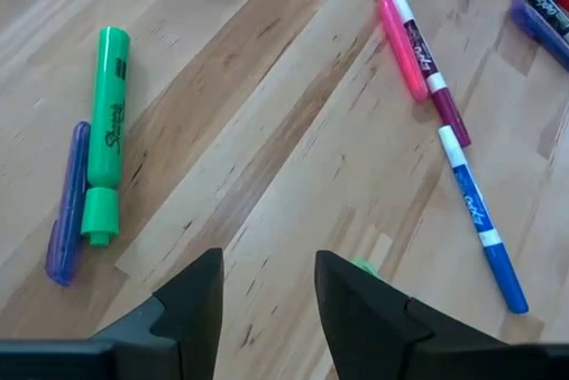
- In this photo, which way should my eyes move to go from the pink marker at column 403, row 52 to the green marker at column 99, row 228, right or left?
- left
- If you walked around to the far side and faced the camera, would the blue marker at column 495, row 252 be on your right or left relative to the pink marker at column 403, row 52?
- left
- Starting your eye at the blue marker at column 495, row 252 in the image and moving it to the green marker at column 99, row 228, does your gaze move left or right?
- left
